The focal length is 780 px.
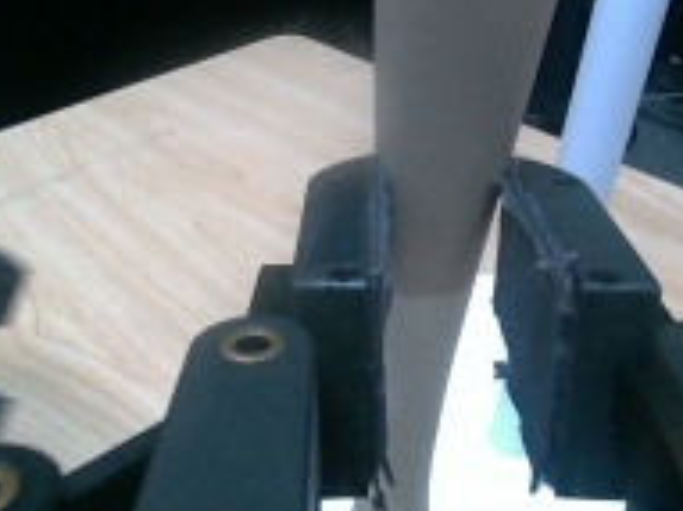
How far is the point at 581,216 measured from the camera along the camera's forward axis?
0.280 ft

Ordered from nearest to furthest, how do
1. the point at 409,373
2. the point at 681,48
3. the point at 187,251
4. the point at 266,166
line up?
the point at 409,373
the point at 187,251
the point at 266,166
the point at 681,48

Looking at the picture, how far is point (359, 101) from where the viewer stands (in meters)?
0.582

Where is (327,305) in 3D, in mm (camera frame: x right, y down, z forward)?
(-1, 5, 75)

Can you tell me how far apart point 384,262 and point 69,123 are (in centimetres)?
51.0

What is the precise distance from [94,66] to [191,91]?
0.763 metres

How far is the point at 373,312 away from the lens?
0.247 ft

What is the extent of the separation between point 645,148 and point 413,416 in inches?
72.77

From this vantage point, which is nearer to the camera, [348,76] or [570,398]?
[570,398]

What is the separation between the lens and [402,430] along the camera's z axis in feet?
0.359

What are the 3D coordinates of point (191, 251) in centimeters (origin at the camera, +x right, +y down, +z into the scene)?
(-8.2, -0.3, 43.0)

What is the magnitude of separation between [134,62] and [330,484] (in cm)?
133.3

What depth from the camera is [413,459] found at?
11.3 centimetres

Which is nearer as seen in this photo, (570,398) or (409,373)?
(570,398)

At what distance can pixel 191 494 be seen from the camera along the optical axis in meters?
0.055

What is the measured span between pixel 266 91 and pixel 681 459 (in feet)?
1.821

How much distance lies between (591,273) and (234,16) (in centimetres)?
144.2

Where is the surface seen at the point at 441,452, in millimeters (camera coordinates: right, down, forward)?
(40, 78, 316)

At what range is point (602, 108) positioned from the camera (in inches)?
8.53

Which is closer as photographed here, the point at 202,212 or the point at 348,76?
the point at 202,212

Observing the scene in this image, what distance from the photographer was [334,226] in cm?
8.4

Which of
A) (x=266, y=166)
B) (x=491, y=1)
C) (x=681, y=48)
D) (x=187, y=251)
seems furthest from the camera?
(x=681, y=48)

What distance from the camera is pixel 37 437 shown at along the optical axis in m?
0.328
